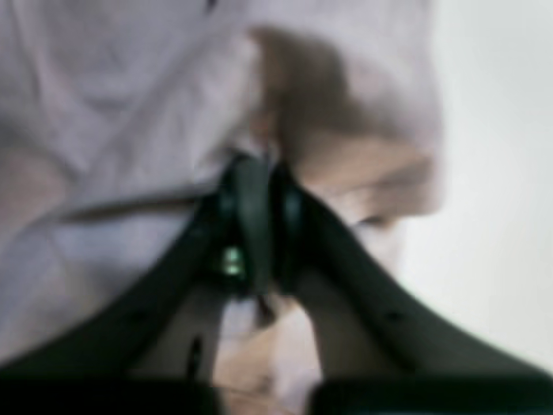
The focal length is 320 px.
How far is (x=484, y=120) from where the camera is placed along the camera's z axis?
0.430 feet

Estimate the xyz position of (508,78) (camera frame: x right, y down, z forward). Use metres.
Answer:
(0.092, -0.051, 0.127)

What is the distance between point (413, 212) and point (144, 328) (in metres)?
0.120

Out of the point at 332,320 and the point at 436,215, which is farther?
the point at 436,215

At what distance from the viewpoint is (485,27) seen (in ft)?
0.392

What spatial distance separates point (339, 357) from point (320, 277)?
1.8 centimetres

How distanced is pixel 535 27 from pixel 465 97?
1.39 inches

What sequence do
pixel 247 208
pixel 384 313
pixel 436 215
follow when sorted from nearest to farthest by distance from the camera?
pixel 384 313, pixel 247 208, pixel 436 215

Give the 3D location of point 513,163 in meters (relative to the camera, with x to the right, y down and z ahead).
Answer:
(0.103, -0.019, 0.139)

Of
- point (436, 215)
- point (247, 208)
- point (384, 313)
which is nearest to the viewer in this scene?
point (384, 313)

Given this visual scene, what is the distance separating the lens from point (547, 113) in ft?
0.439

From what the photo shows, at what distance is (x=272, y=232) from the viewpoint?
10.0cm

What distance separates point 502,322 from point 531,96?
0.111m

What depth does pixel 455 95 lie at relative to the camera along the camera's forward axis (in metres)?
0.126

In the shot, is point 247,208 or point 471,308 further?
point 471,308

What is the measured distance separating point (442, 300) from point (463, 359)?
0.397 feet

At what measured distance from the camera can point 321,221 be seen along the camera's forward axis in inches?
3.44

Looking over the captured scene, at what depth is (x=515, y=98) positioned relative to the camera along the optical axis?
13.0 centimetres

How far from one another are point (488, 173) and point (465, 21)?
62 millimetres

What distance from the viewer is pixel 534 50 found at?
4.92 inches

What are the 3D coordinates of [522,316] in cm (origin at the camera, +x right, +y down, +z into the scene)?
(12.8, 5.7, 16.6)

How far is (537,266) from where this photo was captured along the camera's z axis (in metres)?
0.158

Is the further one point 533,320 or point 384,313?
point 533,320
